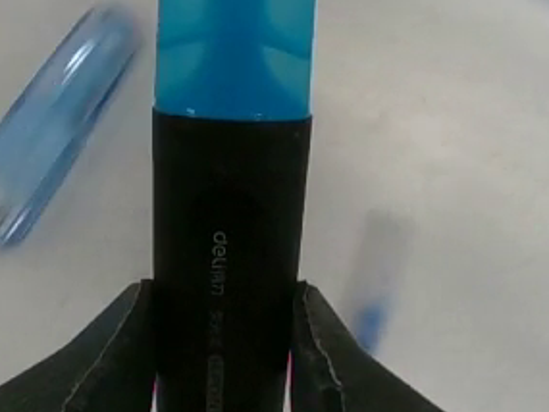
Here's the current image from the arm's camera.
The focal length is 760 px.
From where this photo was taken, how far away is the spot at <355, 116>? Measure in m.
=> ~0.24 meters
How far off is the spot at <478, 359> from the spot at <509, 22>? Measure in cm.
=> ~11 centimeters
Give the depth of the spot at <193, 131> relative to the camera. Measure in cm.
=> ~13 centimeters
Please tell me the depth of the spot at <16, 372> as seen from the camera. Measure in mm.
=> ~255 millimeters
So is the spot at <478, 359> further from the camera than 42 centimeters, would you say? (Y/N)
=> N
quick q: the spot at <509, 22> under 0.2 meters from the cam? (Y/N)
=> N
